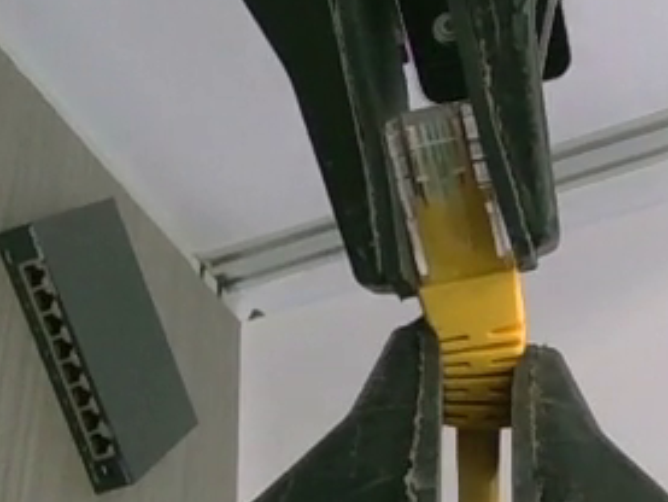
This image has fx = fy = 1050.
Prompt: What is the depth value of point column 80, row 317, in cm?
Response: 61.9 centimetres

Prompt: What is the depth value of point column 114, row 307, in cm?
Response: 65.5 centimetres

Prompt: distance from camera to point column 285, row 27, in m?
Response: 0.137 metres

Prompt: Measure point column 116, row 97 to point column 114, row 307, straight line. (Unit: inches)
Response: 7.8 inches

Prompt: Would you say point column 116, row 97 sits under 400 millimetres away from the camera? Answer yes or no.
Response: no

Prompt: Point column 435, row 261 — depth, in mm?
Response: 129 millimetres

